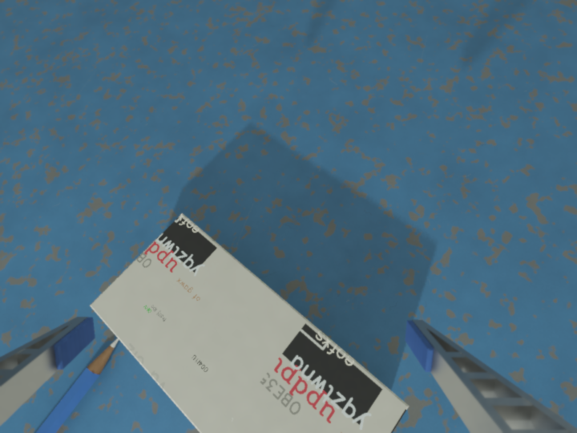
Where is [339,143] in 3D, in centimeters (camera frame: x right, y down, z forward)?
(4.1, -5.8, 25.9)

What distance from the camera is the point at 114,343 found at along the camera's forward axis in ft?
0.676

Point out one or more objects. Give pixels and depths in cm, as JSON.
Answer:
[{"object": "box", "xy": [236, 345], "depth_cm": 16.1}]

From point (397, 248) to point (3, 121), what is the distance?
370 millimetres

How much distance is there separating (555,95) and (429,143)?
0.111 meters

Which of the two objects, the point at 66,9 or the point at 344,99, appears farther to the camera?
the point at 66,9

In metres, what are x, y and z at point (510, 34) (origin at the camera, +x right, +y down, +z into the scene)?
(0.199, -0.162, 0.289)

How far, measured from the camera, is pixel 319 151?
258 mm

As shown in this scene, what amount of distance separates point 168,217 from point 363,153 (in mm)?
158

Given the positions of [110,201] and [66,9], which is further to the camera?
[66,9]

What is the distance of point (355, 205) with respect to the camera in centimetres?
23.6

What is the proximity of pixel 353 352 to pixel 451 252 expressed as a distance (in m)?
0.093

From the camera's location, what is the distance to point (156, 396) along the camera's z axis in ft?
0.646

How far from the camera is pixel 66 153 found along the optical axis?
281 mm

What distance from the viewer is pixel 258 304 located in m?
0.168

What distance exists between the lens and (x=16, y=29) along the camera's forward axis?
1.180 ft

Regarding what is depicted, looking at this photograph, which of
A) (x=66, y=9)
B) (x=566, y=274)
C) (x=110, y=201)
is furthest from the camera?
(x=66, y=9)

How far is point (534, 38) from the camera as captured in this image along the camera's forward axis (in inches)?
11.20
